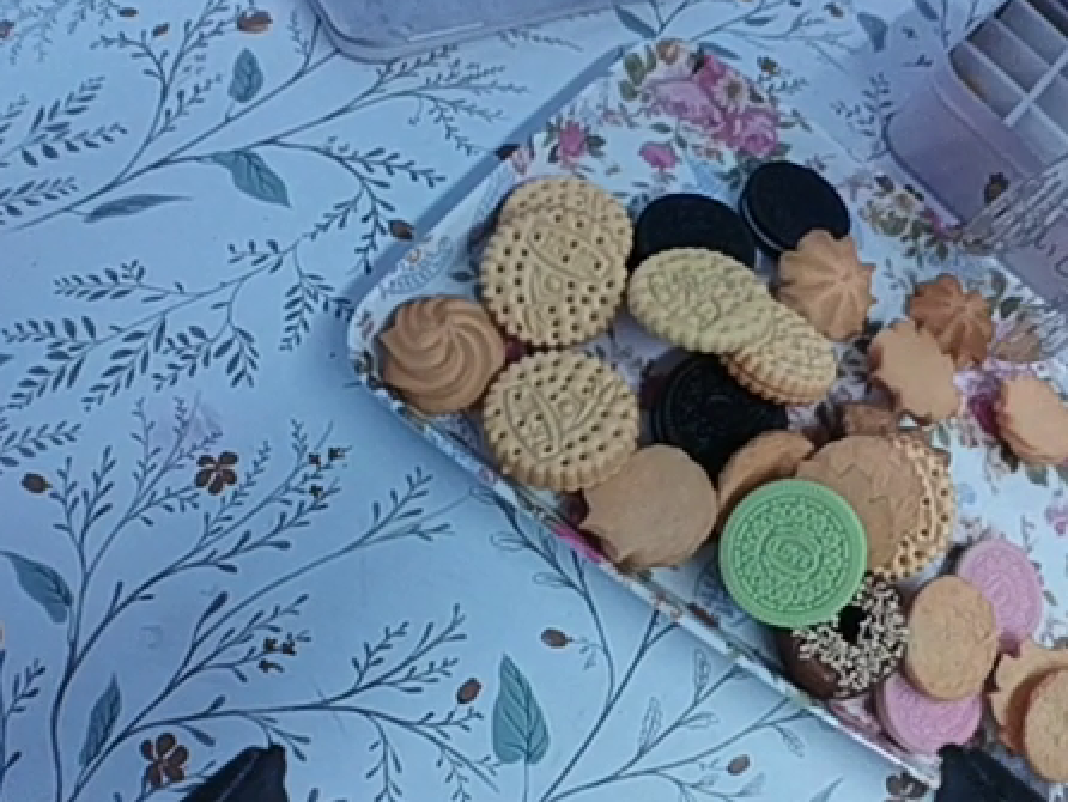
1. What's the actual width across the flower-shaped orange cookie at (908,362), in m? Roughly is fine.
0.04 m.
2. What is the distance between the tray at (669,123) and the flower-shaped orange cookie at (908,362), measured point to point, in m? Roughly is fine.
0.14 m.
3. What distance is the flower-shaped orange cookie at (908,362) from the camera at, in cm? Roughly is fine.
29 cm.
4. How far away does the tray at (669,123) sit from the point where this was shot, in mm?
332 mm.
